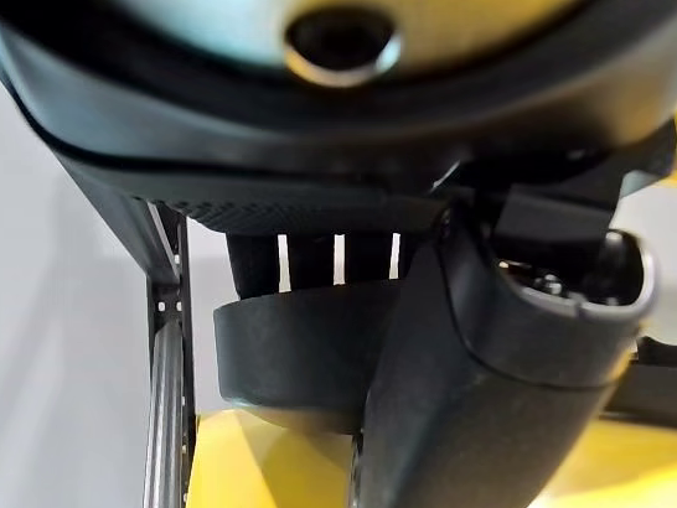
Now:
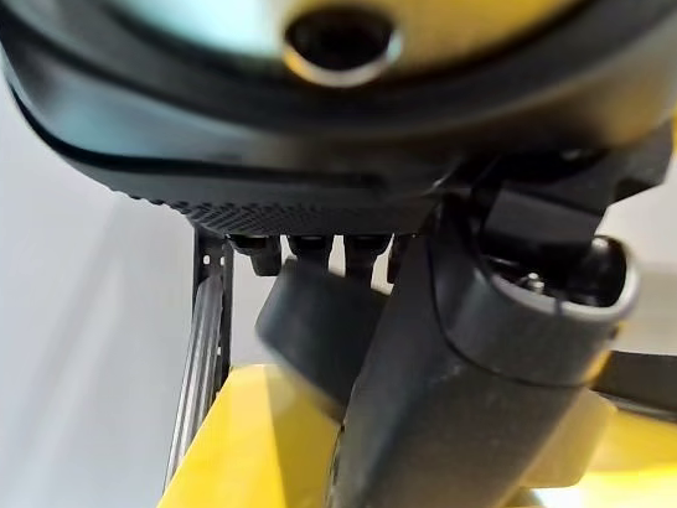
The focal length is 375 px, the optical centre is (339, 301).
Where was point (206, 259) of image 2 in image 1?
[161, 306]
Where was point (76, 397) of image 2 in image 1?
[17, 472]
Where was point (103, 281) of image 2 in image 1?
[42, 339]
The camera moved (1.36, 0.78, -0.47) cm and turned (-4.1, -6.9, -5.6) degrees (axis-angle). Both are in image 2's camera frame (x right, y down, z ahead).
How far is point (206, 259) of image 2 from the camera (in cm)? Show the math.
In image 1: (161, 306)
Lens distortion: small
Corrected for the turn = (161, 306) rotated by (4.1, 6.9, 5.6) degrees = (215, 265)
Parallax in x = 215 - 206 = 9 px, too small to triangulate
Depth by eye ≈ 49.2 cm
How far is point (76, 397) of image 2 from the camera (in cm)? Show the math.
In image 1: (17, 472)
Lens distortion: small
Corrected for the turn = (17, 472) rotated by (4.1, 6.9, 5.6) degrees = (83, 401)
Parallax in x = 83 - 76 = 7 px, too small to triangulate
Depth by eye ≈ 70.5 cm
